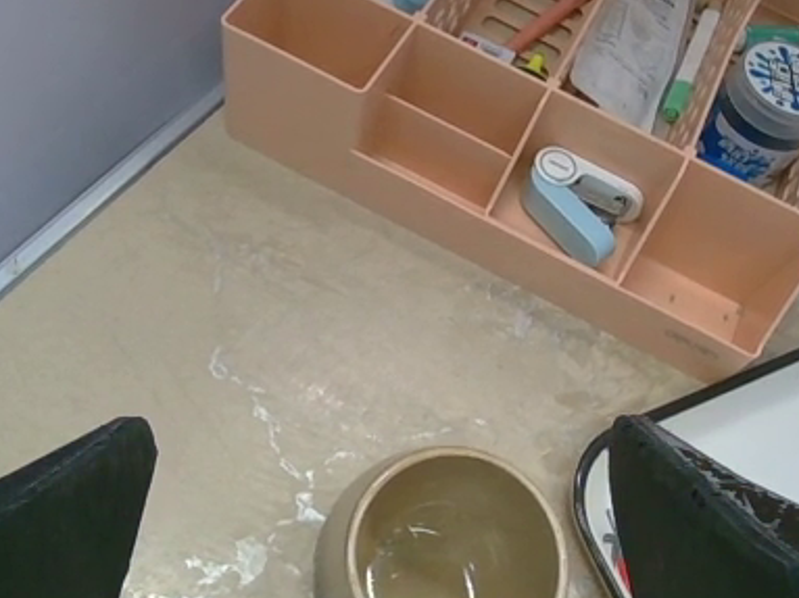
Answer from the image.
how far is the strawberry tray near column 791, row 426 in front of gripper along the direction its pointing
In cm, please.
17.0 cm
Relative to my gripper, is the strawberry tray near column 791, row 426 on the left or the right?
Right
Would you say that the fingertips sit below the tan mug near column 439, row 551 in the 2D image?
No
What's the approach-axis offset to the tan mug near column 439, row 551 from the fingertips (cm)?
8.6 cm
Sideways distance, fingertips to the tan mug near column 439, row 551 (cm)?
1.6 cm right
